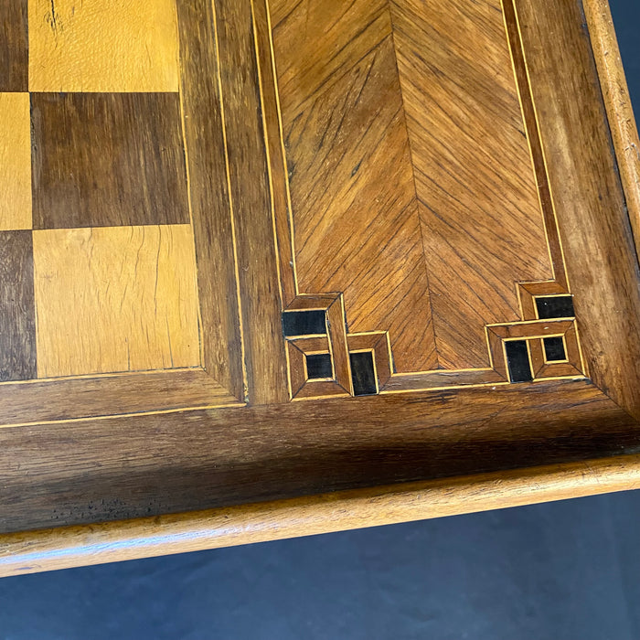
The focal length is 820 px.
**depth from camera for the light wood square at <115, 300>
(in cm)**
Its depth is about 22 cm.

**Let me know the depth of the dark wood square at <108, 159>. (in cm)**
Close to 22 cm.

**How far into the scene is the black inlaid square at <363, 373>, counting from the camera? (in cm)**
The depth is 22 cm.

